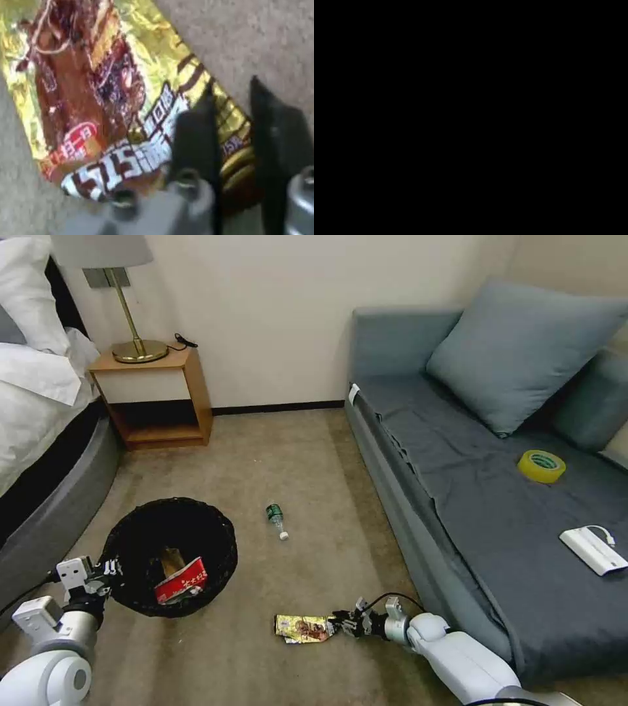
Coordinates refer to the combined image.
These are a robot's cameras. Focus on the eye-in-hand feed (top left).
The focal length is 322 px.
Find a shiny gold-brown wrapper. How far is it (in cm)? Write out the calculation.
Location: (77, 63)
Edge pixels: (23, 125), (164, 17)
Size in the image = sqrt((164 - 23)^2 + (125 - 17)^2) = 178 px
Real size ≈ 7.6 cm
Distance from the camera = focal length * real size / size in the image = 322 * 7.6 / 178 = 13.7 cm
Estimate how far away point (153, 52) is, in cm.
13.6
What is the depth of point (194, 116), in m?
0.107
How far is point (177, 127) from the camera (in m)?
0.102
